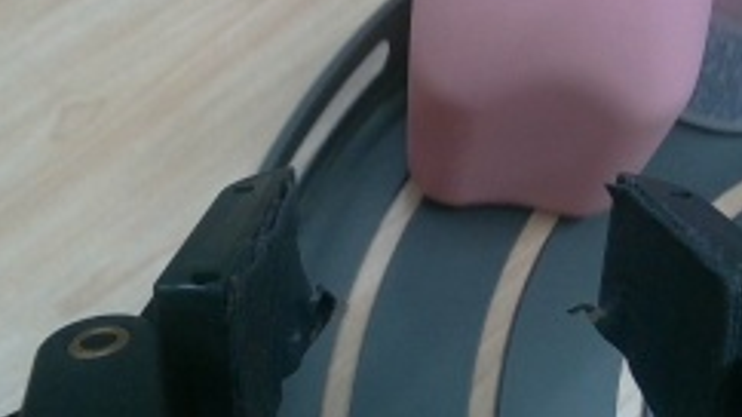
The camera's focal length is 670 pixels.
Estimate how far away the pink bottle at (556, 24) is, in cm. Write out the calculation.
True size ~ 6.5 cm
Opposite edges: (412, 24), (706, 24)
Apparent size = 706 - 412 = 294 px
Distance = focal length * true size / apparent size = 670 * 6.5 / 294 = 14.8 cm
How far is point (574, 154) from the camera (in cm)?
17.2
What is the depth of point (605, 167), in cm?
17.4
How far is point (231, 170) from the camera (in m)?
0.22
